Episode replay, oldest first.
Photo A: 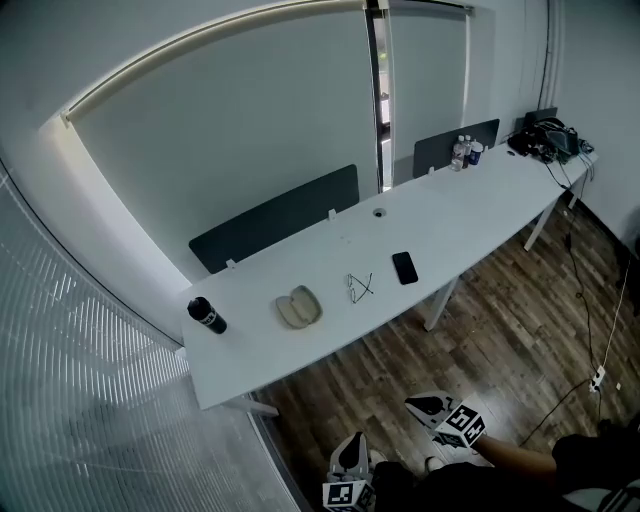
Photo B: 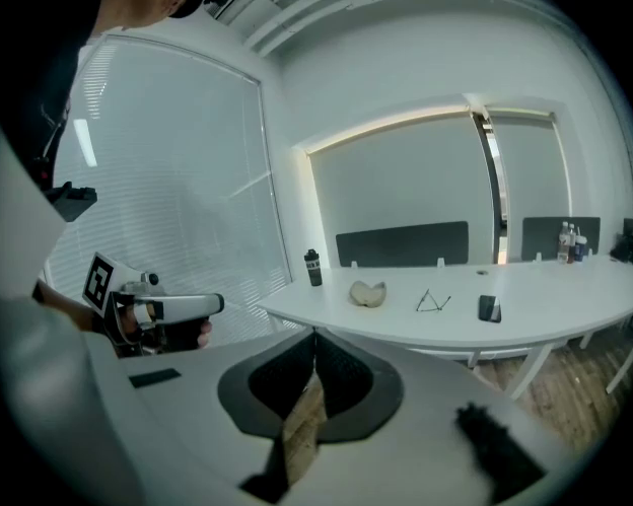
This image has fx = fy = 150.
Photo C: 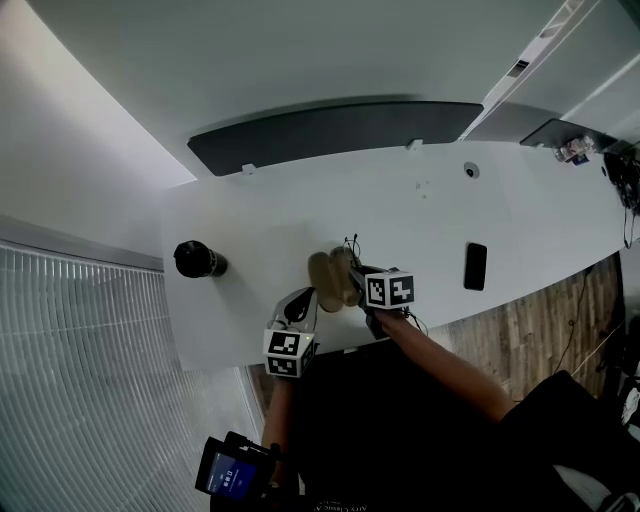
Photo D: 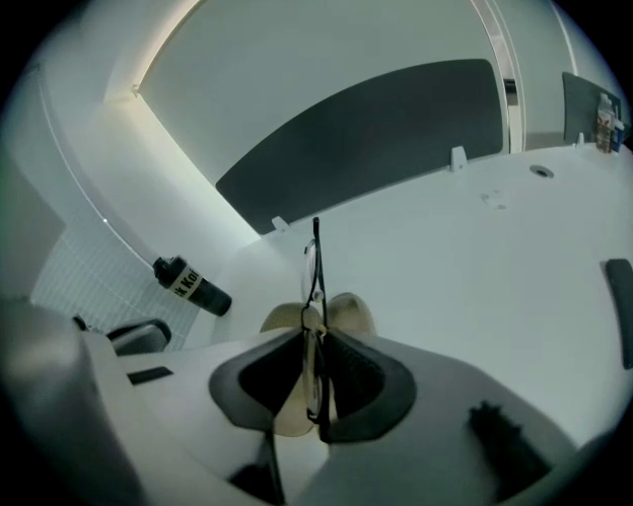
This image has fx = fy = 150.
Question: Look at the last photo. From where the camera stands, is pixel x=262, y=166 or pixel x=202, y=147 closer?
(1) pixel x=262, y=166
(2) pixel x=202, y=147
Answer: 1

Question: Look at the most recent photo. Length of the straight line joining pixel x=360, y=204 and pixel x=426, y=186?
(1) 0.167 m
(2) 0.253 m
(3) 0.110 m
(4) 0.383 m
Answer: 1

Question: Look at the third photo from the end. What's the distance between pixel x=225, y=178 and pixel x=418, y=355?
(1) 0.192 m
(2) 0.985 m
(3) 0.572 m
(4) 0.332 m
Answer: 2

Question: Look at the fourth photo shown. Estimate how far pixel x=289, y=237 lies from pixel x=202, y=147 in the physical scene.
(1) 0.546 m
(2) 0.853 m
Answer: 1

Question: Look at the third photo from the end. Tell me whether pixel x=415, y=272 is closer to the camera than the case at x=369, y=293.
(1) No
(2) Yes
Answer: 1

